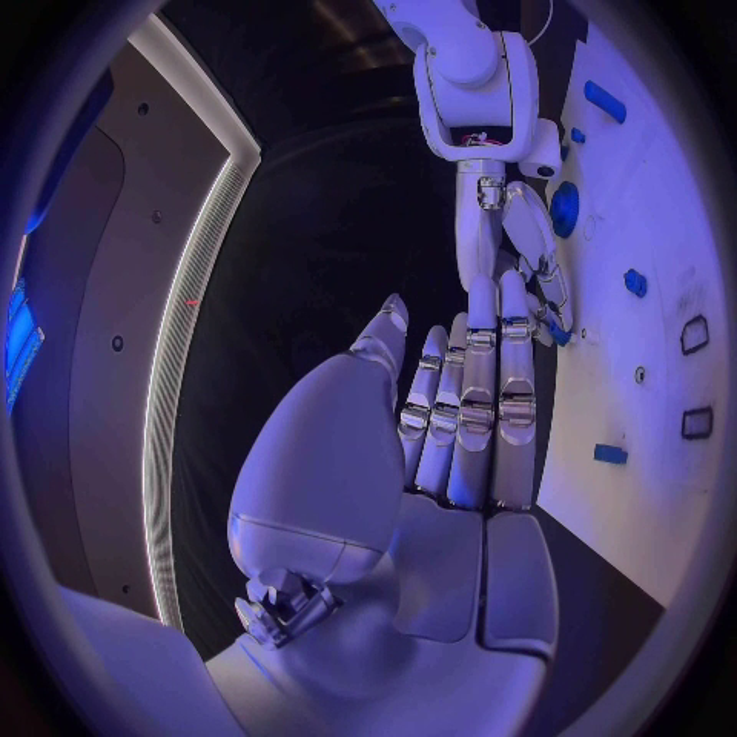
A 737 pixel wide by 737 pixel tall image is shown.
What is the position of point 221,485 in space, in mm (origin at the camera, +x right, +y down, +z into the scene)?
(-621, 383, 689)

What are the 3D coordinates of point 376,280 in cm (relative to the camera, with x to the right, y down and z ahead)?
(1.6, -22.1, 61.8)

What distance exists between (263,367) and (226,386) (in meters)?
0.228

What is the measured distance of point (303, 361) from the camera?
0.651 metres

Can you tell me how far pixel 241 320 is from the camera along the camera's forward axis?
0.780 metres

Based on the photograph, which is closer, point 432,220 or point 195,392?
point 432,220

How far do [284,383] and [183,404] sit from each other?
77.4 centimetres

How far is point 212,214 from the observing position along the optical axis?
893mm

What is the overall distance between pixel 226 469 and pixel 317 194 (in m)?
0.995

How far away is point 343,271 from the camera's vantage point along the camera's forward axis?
65.9cm

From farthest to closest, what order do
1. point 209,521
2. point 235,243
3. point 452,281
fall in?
point 235,243, point 209,521, point 452,281

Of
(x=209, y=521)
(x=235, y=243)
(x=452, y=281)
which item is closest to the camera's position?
(x=452, y=281)

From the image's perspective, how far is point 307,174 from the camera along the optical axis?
821 mm

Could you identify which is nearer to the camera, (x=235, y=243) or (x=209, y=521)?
(x=209, y=521)

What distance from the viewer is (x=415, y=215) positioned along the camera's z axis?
2.008ft

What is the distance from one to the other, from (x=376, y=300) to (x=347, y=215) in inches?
12.65

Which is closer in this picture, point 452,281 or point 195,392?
point 452,281

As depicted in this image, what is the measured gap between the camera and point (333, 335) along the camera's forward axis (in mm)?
631

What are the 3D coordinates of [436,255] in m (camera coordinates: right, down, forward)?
(0.193, -0.274, 0.572)

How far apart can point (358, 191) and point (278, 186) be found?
0.523 metres

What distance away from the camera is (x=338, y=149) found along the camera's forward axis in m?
0.788

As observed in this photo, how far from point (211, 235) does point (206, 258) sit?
116mm

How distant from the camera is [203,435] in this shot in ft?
2.516
